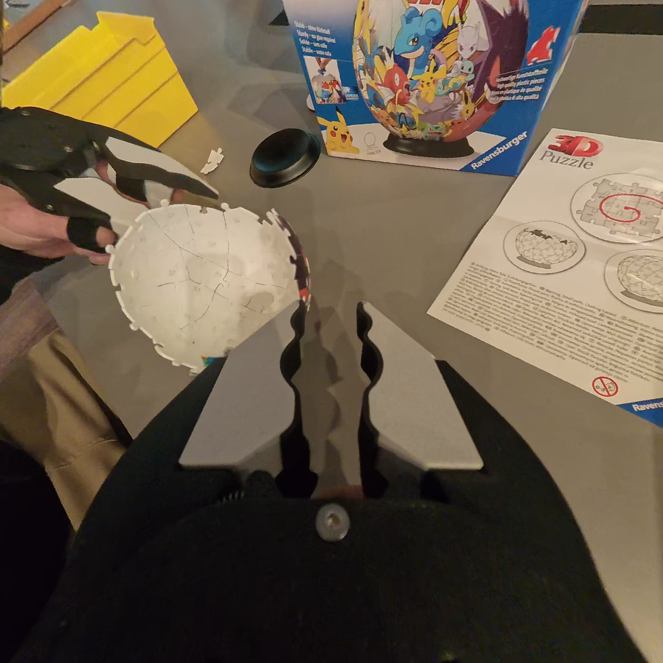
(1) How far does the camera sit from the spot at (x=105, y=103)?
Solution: approximately 0.360m
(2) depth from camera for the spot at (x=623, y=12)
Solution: approximately 0.276m
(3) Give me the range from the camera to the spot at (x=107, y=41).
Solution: approximately 0.460m
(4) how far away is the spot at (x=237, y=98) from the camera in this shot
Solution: approximately 0.424m
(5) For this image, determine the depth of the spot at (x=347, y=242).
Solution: approximately 0.260m
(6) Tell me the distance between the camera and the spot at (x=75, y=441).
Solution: approximately 0.272m
